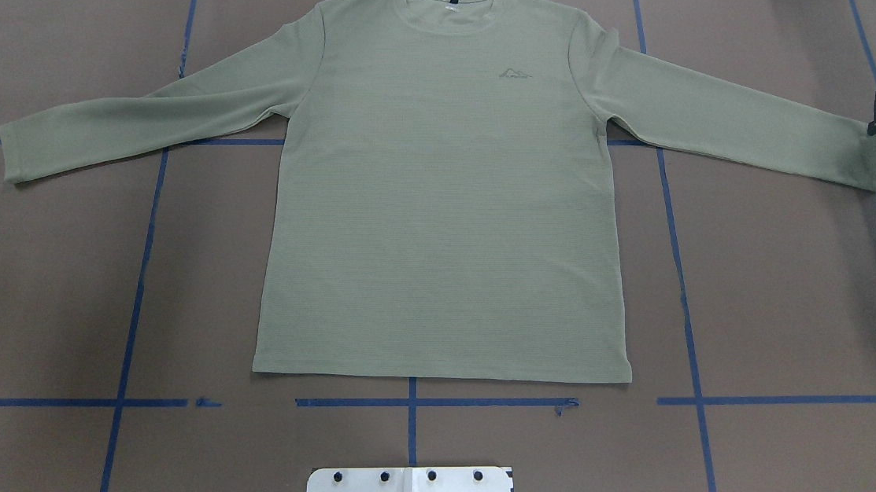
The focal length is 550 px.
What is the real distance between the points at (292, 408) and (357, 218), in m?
0.286
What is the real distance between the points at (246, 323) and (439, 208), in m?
0.330
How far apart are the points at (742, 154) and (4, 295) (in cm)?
115.0
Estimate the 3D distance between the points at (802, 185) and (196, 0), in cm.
107.5
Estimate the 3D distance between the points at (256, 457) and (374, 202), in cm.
39.2
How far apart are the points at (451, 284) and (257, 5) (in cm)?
61.5
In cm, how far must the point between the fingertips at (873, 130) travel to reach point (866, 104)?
6.4
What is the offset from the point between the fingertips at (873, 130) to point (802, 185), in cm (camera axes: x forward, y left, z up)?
-1.8, 12.7, -9.1
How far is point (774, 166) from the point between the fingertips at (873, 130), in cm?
17.6
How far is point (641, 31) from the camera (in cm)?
98.0
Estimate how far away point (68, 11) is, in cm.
98.0
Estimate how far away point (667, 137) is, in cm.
90.0
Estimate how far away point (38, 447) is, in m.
0.732
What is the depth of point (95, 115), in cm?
89.9
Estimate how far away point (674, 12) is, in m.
0.992
